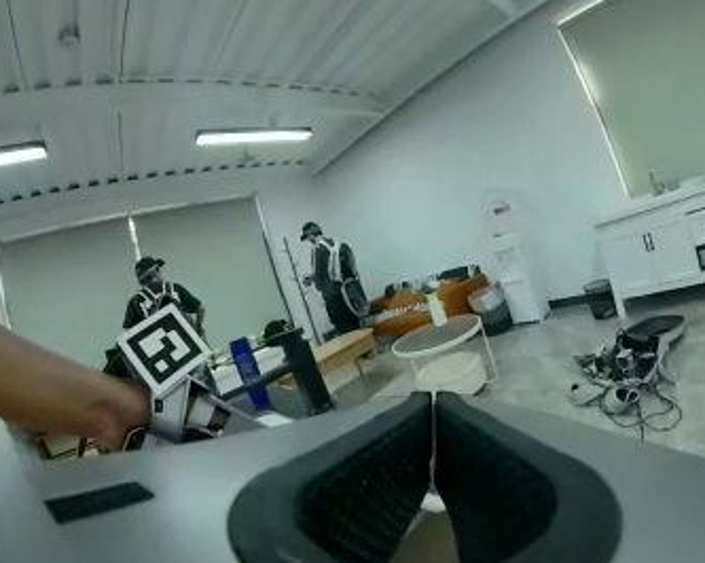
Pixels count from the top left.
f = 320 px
Question: Checking: how far is point (600, 111) from point (619, 225) (cm)? Round it. Don't use digits.
Answer: one hundred twelve centimetres

Question: what is distance of point (502, 15) to the camera
Measure in cm. Round it. Don't use digits.
Answer: two hundred three centimetres

Question: Depth to point (600, 111), please. Measure in cm. Round it. Don't use digits.
Answer: one hundred ninety-two centimetres

Question: I want the one farther from the camera, point (653, 64) or point (513, 9).
Answer: point (513, 9)

